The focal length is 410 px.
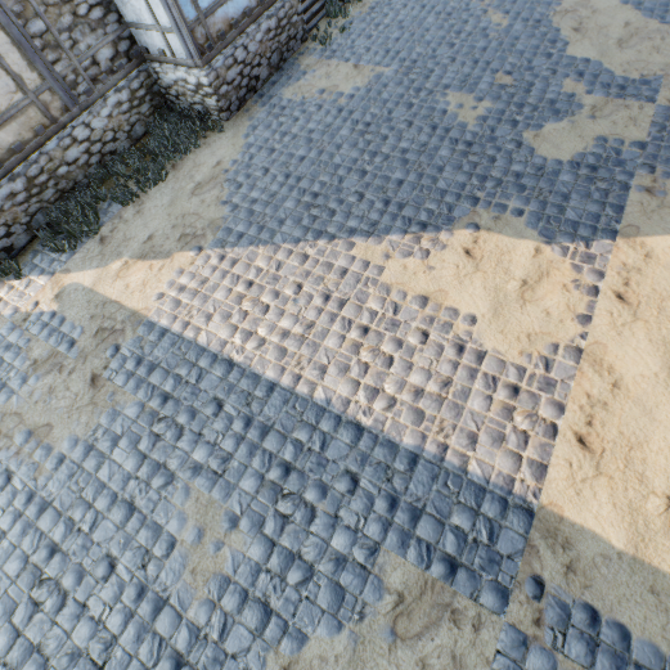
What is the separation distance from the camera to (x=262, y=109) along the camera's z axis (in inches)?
334

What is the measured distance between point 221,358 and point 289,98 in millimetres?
6036

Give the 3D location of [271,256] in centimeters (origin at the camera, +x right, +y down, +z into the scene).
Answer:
(-99, -127, 651)

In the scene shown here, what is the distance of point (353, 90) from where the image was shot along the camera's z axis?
8222 mm

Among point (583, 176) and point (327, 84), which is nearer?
point (583, 176)

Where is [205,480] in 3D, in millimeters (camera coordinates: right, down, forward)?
(-1524, 1697, 5075)

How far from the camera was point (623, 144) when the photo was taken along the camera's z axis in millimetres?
6211

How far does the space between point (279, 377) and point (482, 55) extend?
7.75 meters

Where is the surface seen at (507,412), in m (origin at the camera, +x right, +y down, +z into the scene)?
(1.99, 0.87, 4.73)

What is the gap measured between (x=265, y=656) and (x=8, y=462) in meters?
4.17

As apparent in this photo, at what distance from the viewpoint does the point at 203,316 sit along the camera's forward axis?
6.21 m

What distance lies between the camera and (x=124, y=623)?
4.56m

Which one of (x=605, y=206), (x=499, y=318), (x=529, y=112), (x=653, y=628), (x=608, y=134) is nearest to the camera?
(x=653, y=628)

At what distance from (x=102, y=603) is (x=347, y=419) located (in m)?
3.21

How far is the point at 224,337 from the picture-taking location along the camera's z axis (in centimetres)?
597

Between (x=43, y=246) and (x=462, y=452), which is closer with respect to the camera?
(x=462, y=452)

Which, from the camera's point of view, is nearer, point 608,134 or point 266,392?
point 266,392

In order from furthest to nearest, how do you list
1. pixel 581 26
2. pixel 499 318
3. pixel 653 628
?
pixel 581 26 → pixel 499 318 → pixel 653 628

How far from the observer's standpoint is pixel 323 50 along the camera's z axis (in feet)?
30.1

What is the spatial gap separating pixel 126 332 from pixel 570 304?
6.29m

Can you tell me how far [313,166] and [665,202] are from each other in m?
5.56

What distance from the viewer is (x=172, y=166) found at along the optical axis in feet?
26.6

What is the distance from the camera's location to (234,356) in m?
5.78
